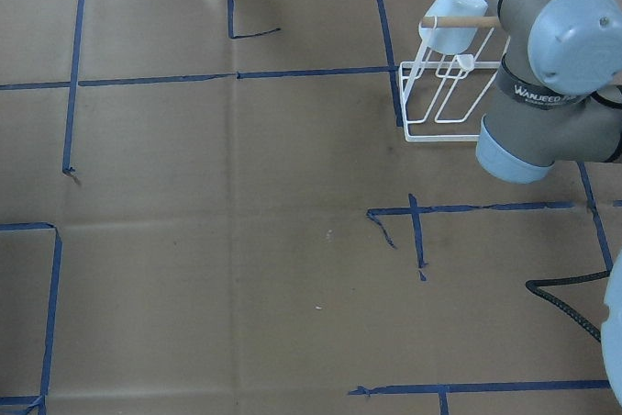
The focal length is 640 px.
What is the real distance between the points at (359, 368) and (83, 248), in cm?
39.9
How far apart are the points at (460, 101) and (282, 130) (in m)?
0.265
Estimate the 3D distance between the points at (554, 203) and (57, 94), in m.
0.735
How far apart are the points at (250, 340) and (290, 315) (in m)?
0.061
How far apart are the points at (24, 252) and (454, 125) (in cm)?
63.7
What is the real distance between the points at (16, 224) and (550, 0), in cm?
69.6
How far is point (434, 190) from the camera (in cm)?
88.7
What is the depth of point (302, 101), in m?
0.954
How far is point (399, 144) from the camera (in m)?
0.914
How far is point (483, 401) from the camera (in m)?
0.767
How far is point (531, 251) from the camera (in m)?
0.840
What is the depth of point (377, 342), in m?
0.802
